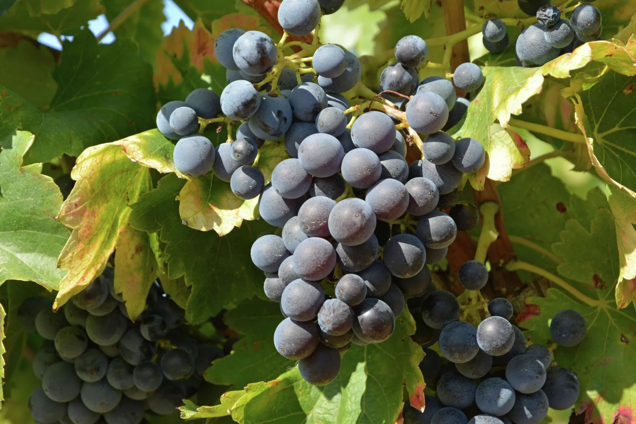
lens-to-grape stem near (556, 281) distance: 375 millimeters
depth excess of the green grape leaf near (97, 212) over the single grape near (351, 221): 49 millimeters
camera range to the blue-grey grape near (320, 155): 288 millimeters
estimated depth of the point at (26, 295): 399 millimeters
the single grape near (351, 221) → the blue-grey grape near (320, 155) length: 25 millimeters
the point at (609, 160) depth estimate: 339 millimeters
